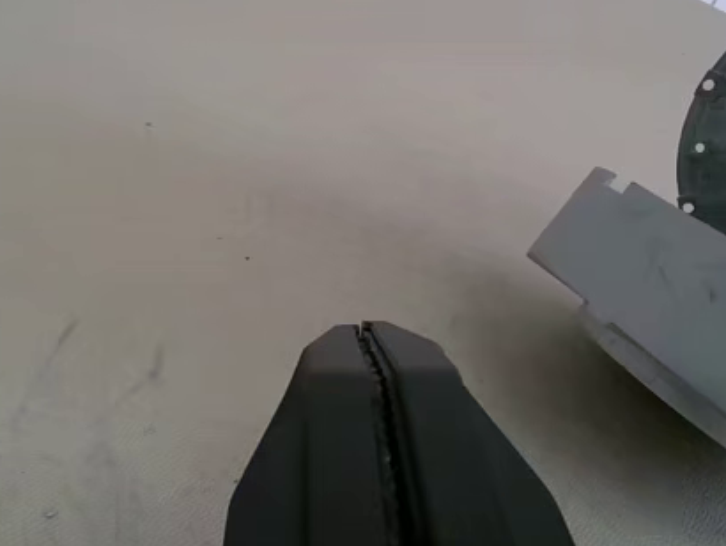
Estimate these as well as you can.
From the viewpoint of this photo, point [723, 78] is 20 cm away.
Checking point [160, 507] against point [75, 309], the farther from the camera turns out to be point [75, 309].
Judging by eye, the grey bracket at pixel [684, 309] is 16 cm from the camera.
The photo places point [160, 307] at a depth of 16 cm.
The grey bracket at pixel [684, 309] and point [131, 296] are 13 cm apart.
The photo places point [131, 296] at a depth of 16 cm.
